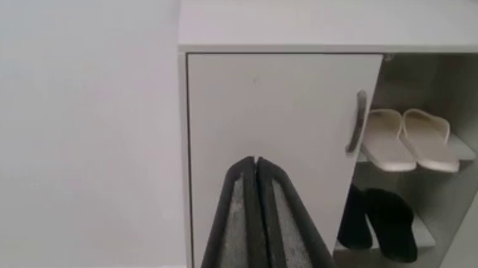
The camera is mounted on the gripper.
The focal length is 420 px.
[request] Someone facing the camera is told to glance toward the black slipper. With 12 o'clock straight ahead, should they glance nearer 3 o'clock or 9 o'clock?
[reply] 9 o'clock
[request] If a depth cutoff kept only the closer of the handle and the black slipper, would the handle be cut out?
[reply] No
